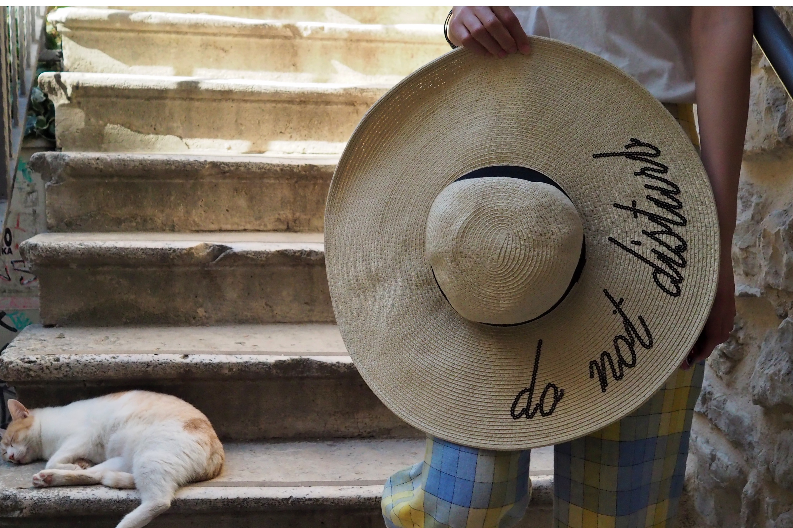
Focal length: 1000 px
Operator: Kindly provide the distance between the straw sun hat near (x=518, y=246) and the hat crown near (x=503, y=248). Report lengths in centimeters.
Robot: 1.8 centimeters
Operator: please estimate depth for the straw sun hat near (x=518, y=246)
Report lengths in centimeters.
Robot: 118.9 centimeters
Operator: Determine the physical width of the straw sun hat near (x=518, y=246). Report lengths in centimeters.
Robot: 50.9 centimeters
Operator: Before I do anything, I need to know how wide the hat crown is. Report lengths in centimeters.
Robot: 18.6 centimeters
